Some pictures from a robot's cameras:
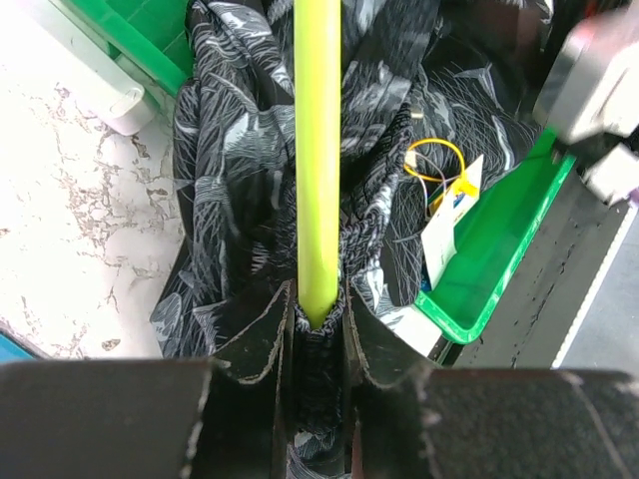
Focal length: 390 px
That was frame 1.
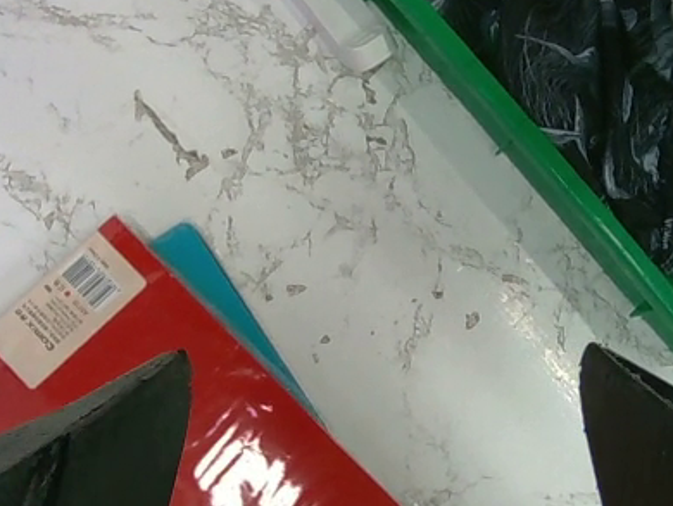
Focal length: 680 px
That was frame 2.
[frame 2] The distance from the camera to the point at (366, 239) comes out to 40 centimetres.
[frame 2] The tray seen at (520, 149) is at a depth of 36 centimetres.
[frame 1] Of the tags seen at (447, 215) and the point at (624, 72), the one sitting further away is the tags seen at (447, 215).
